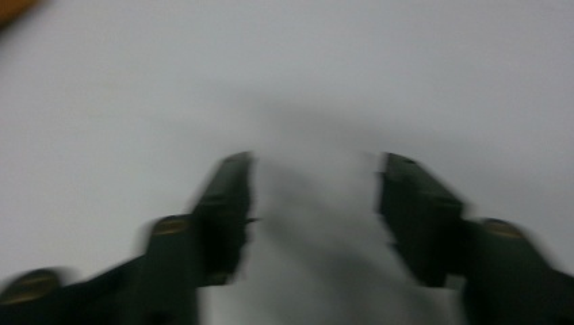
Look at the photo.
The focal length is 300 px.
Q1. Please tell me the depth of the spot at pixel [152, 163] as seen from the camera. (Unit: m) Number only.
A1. 0.147

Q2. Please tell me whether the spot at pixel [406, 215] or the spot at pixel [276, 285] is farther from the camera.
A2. spot at pixel [276, 285]

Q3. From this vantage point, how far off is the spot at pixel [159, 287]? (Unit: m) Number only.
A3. 0.052

